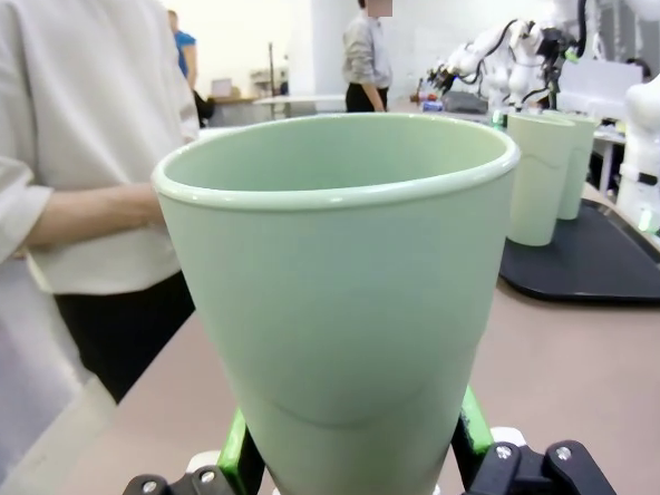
1. How much more remote from the camera is the point at [290, 87] than the cup at pixel [333, 309], in millimetres? Digits only.
3728
2. How much more remote from the camera is the point at [85, 250] than the point at [29, 130], in millimetres? Digits only.
81
3. How much more remote from the camera is the point at [58, 79] than the point at [578, 462], in millimetres? Digits only.
314
4. How much more remote from the camera is the point at [359, 96] than the point at [639, 494], in millimetres? Digits only.
2338
5. I want to know how far the point at [639, 494] is from the cup at pixel [333, 309]. [millimetres] Digits only.
256
